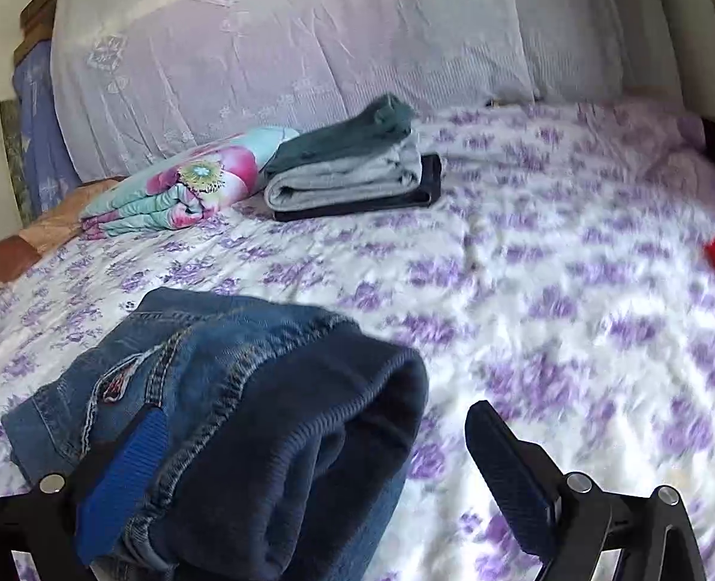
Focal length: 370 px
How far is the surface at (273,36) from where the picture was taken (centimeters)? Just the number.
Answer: 76.4
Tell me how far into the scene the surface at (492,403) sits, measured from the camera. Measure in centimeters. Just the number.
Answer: 19.1
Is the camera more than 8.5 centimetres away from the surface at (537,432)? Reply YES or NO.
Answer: YES.
